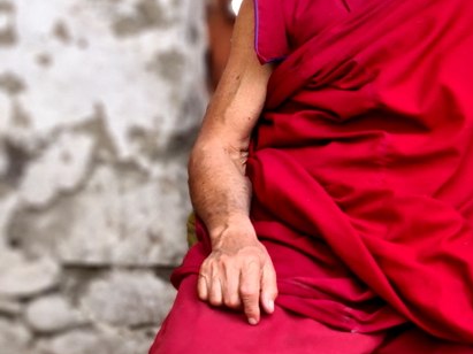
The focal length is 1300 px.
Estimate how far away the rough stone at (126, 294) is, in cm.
381.2
